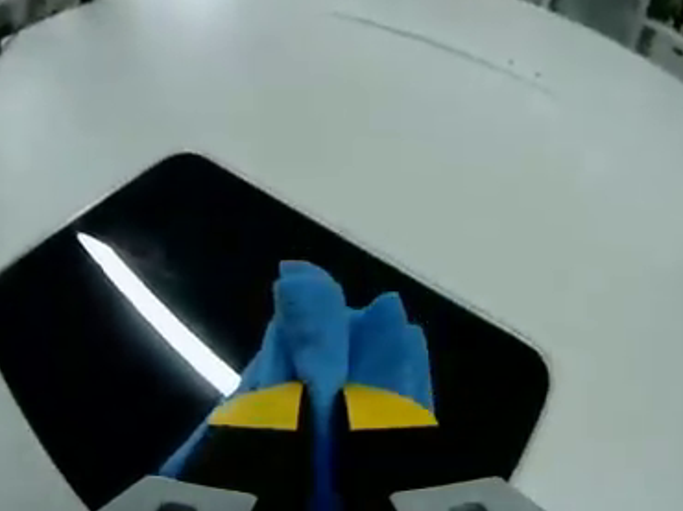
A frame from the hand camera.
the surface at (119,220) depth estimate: 17 cm.
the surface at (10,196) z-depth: 18 cm.
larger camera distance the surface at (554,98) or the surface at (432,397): The surface at (554,98).
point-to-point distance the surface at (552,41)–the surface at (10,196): 71 cm.
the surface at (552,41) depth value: 49 cm.
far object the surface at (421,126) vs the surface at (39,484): The surface at (421,126).
